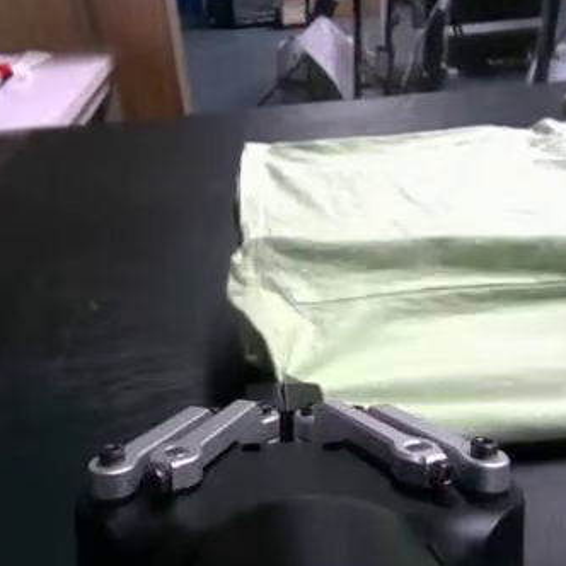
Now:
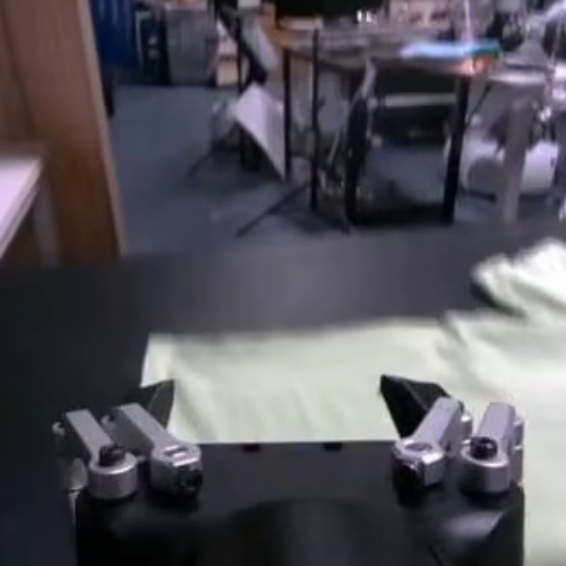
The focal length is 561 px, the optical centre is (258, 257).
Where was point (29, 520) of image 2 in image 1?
[115, 299]
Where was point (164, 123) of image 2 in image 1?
[229, 63]
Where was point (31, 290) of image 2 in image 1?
[108, 141]
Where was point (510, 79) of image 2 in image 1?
out of view
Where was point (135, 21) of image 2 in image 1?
out of view
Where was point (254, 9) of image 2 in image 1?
out of view
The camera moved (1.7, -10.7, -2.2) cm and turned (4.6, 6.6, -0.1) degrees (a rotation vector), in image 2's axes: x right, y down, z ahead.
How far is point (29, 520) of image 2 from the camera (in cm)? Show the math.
Same point in image 1: (115, 299)
Lens distortion: small
Without the rotation = (115, 299) rotated by (-4.6, -6.6, 0.1) degrees = (42, 347)
Parallax in y = 347 - 520 = -173 px
Pixels from centre = 347 - 257 = 90 px
Depth = (focal length × move down - pixels from centre × move ahead) / parallax = (561 × (-10.7) - 90 × (-2.2)) / (-173) = (-6002.7 - (-198)) / (-173) = -5804.7 / (-173) = 33.6 cm
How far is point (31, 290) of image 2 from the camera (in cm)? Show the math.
Same point in image 1: (108, 141)
Lens distortion: small
Without the rotation = (108, 141) rotated by (-4.6, -6.6, 0.1) degrees = (39, 183)
Parallax in y = 183 - 290 = -107 px
Pixels from centre = 183 - 257 = -74 px
Depth = (focal length × move down - pixels from centre × move ahead) / parallax = (561 × (-10.7) - (-74) × (-2.2)) / (-107) = (-6002.7 - 162.8) / (-107) = -6165.5 / (-107) = 57.6 cm
